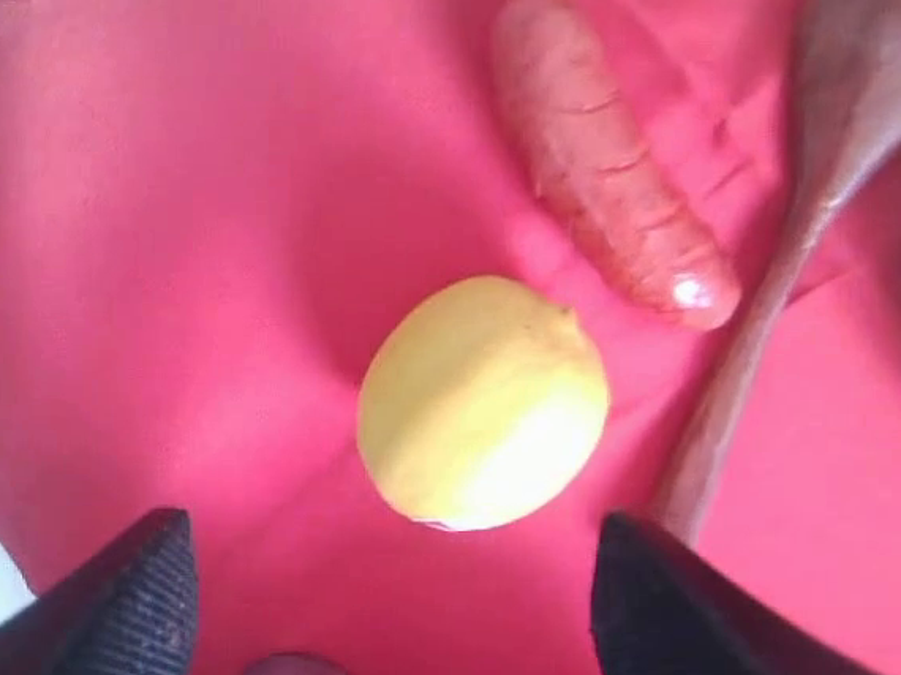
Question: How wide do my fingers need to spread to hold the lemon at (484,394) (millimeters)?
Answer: 62 mm

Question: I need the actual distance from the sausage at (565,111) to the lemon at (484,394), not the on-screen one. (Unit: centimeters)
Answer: 7.1 cm

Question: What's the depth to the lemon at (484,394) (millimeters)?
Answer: 174 mm

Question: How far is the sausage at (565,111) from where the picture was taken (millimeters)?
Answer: 187 mm

